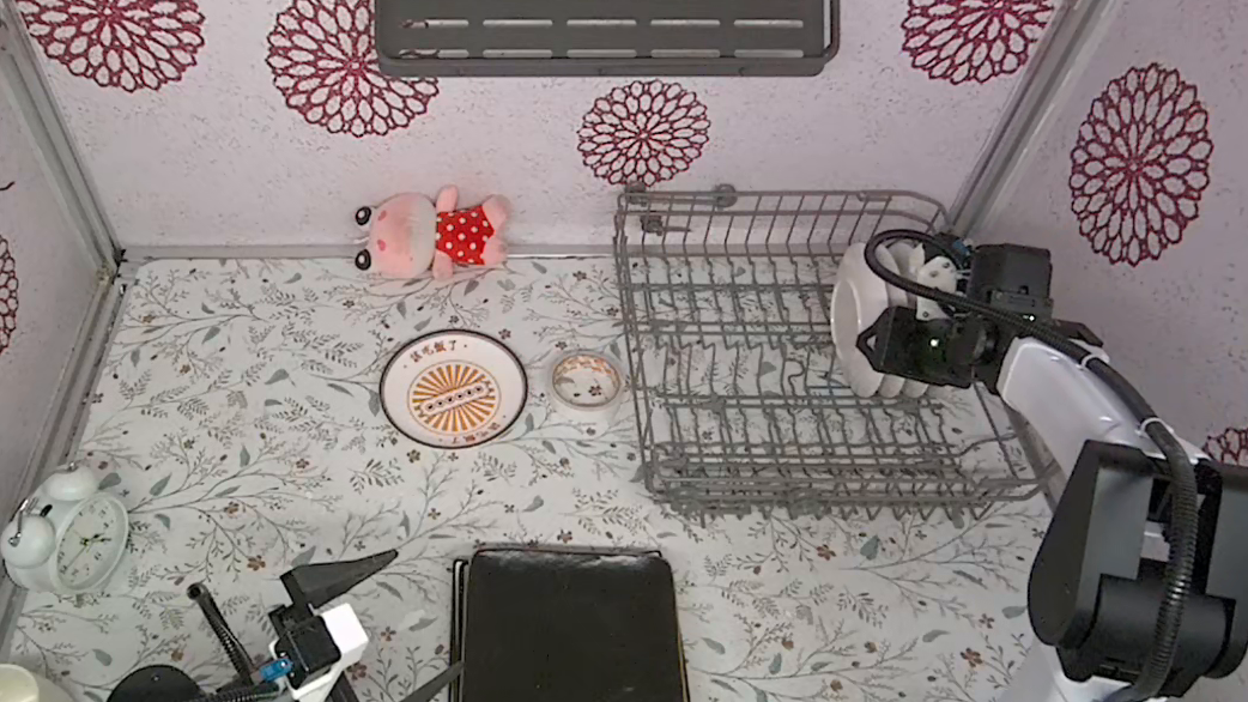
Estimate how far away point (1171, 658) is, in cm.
45.1
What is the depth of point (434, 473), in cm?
101.8
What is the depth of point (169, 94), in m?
1.092
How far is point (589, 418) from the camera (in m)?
1.057
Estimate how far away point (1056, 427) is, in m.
0.614
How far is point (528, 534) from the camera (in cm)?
96.5
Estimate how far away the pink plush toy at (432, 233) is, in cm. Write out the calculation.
Physical span ≈ 19.7 cm
Edges: (358, 233), (507, 233)
Span in pixels = 507 - 358 = 149 px
Focal length ≈ 890 px
Depth = focal length * physical span / span in pixels = 890 * 19.7 / 149 = 117.7 cm
